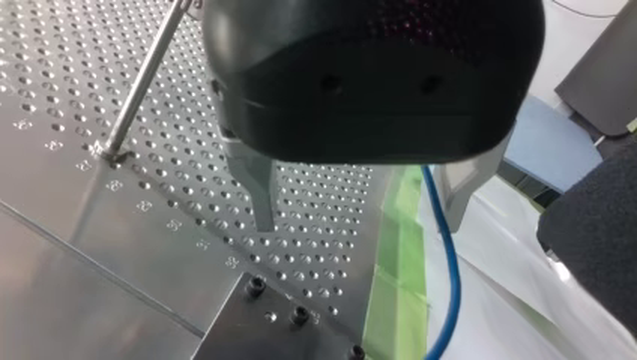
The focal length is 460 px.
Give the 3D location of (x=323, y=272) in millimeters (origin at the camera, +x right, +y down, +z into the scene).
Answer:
(0, 54, 315)

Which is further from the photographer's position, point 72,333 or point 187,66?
point 187,66

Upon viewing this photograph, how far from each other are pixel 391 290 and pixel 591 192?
581mm

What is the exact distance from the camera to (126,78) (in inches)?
13.90

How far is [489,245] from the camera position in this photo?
0.580 metres

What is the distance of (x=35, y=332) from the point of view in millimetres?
178

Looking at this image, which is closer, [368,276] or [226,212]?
[226,212]

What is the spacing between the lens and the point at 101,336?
0.192m

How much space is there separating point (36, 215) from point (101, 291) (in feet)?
0.165

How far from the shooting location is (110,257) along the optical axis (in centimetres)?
22.4

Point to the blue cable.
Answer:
[449,254]

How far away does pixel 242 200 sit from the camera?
322 millimetres

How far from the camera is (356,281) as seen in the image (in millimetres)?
329

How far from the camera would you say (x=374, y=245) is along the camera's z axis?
384mm

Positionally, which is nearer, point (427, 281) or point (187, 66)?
point (427, 281)

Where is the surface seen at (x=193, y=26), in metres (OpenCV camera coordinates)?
(-0.148, -0.191, 0.520)

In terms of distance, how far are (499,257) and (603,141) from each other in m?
0.863

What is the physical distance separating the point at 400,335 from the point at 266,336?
11.3 cm
